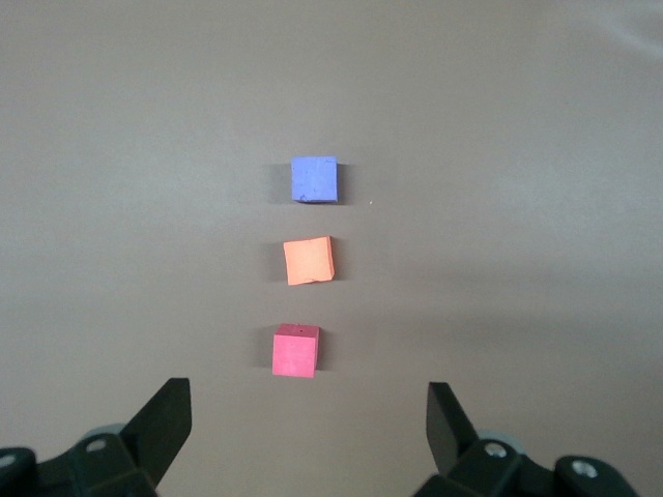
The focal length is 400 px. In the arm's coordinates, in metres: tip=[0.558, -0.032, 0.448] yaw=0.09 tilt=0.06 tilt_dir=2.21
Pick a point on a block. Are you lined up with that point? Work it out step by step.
Block: at (309, 263)
Where the gripper would land: (337, 282)
Gap right in the image ≈ -0.037 m
Gap up in the image ≈ 0.033 m
Image right, in the arm's axes = (cos(yaw), sin(yaw)) = (cos(0.09), sin(0.09)) = (0.996, 0.090)
Image up, in the arm's axes = (-sin(yaw), cos(yaw)) = (-0.090, 0.996)
Move = gap right × image right + gap up × image up = -0.037 × (0.996, 0.090) + 0.033 × (-0.090, 0.996) = (-0.040, 0.030) m
Goal = tip + move = (0.558, -0.032) + (-0.040, 0.030) = (0.518, -0.002) m
Length of the move = √((-0.040)² + 0.030²) = 0.050 m
Lined up (within 0.02 m)? 0.050 ≥ 0.02, so no
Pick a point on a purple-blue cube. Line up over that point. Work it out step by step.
Purple-blue cube: at (314, 173)
Where the gripper would land: (337, 282)
Gap right in the image ≈ -0.027 m
Gap up in the image ≈ 0.157 m
Image right, in the arm's axes = (cos(yaw), sin(yaw)) = (cos(0.09), sin(0.09)) = (0.996, 0.090)
Image up, in the arm's axes = (-sin(yaw), cos(yaw)) = (-0.090, 0.996)
Move = gap right × image right + gap up × image up = -0.027 × (0.996, 0.090) + 0.157 × (-0.090, 0.996) = (-0.041, 0.154) m
Goal = tip + move = (0.558, -0.032) + (-0.041, 0.154) = (0.517, 0.122) m
Length of the move = √((-0.041)² + 0.154²) = 0.159 m
Already lined up (within 0.02 m)? 0.159 ≥ 0.02, so no
